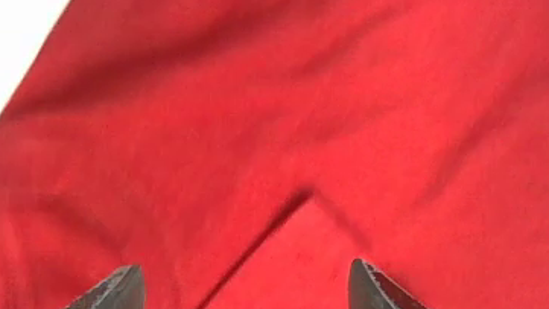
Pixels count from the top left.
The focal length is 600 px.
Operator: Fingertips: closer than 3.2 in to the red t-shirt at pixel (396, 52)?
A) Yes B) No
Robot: B) No
